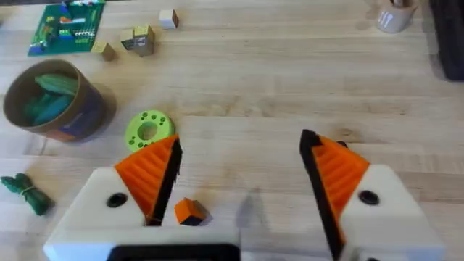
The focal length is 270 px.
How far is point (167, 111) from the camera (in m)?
0.535
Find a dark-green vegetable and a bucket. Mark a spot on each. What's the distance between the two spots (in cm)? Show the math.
Dark-green vegetable: pixel (26, 190), depth ≈ 48.1 cm
Bucket: pixel (54, 98), depth ≈ 49.5 cm
Difference in the image plane ≈ 17.4 cm
Depth difference = 49.5 − 48.1 = 1.4 cm
Distance = √(difference in the image plane² + depth difference²) = √(17.4² + 1.4²) = 17.5 cm
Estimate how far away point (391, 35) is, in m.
0.549
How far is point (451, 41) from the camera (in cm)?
47.7
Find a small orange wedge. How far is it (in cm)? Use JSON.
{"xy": [190, 212], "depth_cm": 38.4}
